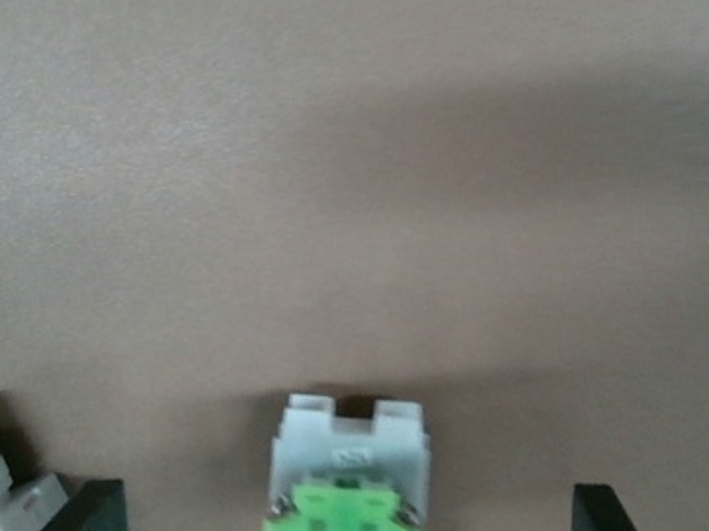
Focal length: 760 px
The depth of the spot at pixel 346,325 is 198 millimeters.
The depth of the spot at pixel 155,69 is 189 millimeters.
The depth of the spot at pixel 467,30 is 182 millimeters.
The depth of the spot at pixel 606,45 is 180 millimeters.
The depth of the spot at pixel 329,16 is 184 millimeters.
The depth of the spot at pixel 338,352 is 199 millimeters.
Judging by eye, the spot at pixel 598,196 is 187 millimeters from the camera.
